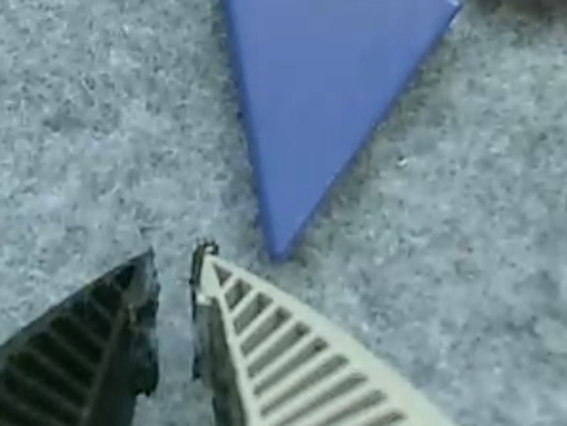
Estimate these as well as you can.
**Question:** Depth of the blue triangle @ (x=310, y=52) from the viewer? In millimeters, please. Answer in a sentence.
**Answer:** Relative to the camera, the blue triangle @ (x=310, y=52) sits at a depth of 125 mm.

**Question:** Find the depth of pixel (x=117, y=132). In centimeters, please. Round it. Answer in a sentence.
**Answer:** The distance from the camera to pixel (x=117, y=132) is 13 cm.

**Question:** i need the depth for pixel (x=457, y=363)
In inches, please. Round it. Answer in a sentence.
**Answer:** The depth of pixel (x=457, y=363) is 5 in.

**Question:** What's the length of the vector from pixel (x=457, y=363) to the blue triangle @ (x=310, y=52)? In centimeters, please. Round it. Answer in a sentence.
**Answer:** In the real scene, pixel (x=457, y=363) and the blue triangle @ (x=310, y=52) are separated by 5 cm, point to point.

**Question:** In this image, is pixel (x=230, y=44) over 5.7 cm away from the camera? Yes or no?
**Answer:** Yes

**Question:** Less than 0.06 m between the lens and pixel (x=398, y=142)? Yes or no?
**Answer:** No

